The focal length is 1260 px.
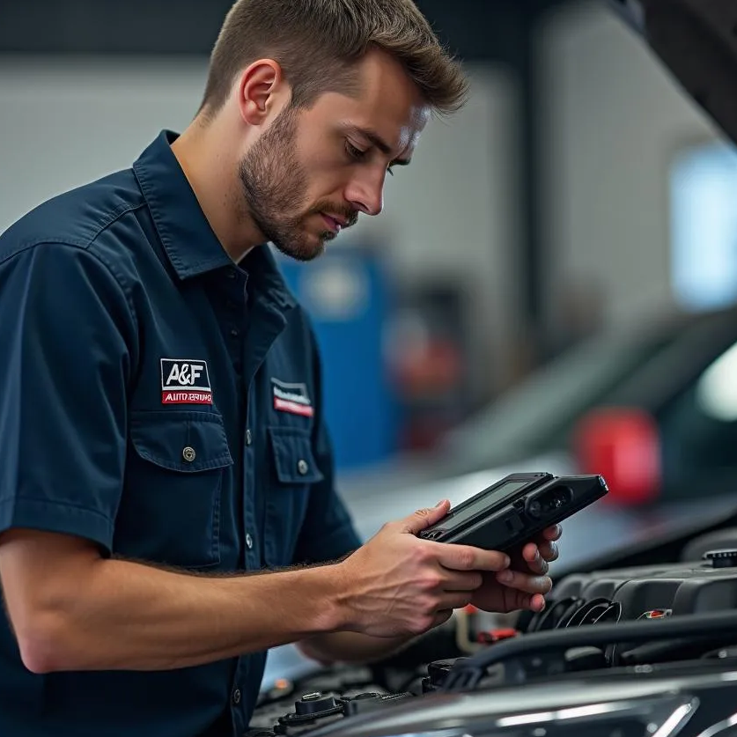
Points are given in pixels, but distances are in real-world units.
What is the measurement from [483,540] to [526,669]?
0.20 metres

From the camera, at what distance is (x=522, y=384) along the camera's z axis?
9807mm

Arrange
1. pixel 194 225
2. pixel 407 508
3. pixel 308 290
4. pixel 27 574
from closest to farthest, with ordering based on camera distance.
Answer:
pixel 27 574 → pixel 194 225 → pixel 407 508 → pixel 308 290

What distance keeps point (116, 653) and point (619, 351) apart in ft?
10.8

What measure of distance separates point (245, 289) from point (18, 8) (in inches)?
348

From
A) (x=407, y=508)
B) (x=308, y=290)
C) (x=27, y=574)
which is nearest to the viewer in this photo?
(x=27, y=574)

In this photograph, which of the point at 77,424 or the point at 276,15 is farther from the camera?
the point at 276,15

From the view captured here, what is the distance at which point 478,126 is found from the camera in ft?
36.1

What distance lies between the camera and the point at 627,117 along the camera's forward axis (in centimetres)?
991

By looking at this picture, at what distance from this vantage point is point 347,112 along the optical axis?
4.86 feet

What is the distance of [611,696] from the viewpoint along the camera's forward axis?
1136 millimetres

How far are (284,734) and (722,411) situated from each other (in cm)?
272

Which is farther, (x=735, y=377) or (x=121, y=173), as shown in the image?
(x=735, y=377)

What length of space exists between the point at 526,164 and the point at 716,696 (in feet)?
32.6

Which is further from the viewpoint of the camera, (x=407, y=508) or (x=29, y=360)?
(x=407, y=508)

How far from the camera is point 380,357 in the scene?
9.45 meters

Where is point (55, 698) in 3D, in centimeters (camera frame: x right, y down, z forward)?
(-34, 36, 136)

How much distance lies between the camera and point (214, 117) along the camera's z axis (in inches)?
62.3

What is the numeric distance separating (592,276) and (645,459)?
6767 millimetres

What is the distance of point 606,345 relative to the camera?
4491 mm

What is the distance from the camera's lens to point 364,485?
432 centimetres

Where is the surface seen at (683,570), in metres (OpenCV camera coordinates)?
(0.40, 0.25, 1.59)

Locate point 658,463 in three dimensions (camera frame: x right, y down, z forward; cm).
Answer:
(85, 28, 370)
